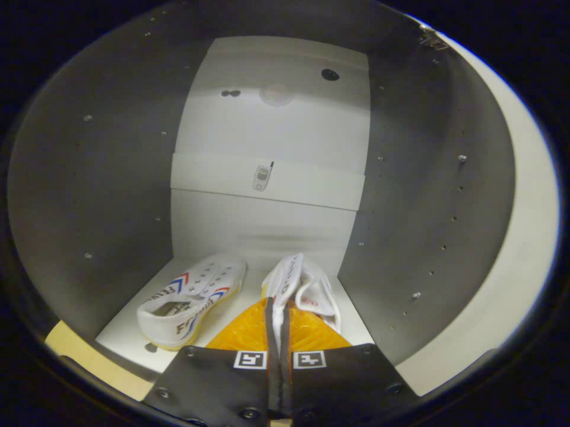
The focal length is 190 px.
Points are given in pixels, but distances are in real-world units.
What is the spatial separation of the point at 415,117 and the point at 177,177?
0.387m

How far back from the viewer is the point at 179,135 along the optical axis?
11.59 inches

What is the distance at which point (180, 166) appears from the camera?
306 mm

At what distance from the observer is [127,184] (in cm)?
18.8

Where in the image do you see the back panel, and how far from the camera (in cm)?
(269, 136), 31.0 cm

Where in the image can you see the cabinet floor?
(251, 290)

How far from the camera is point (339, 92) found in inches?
11.71

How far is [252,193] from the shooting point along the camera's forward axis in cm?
32.8

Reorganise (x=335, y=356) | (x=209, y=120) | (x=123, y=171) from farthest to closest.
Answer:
1. (x=209, y=120)
2. (x=123, y=171)
3. (x=335, y=356)

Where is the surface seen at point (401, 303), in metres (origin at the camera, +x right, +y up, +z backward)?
(0.130, -0.112, -0.165)

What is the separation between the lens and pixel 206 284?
9.49 inches

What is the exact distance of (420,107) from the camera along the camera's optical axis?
0.156m

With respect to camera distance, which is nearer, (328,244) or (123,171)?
(123,171)

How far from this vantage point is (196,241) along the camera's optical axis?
346 millimetres

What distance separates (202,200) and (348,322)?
33.1cm

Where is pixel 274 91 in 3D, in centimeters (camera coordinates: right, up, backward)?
(-1.7, 26.0, -29.3)

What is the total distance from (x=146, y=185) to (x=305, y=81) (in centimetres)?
35.2

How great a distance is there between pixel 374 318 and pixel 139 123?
434mm

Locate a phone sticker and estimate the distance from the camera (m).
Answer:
(262, 177), 0.323 m

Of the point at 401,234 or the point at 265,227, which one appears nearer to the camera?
the point at 401,234

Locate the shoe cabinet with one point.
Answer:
[91, 196]
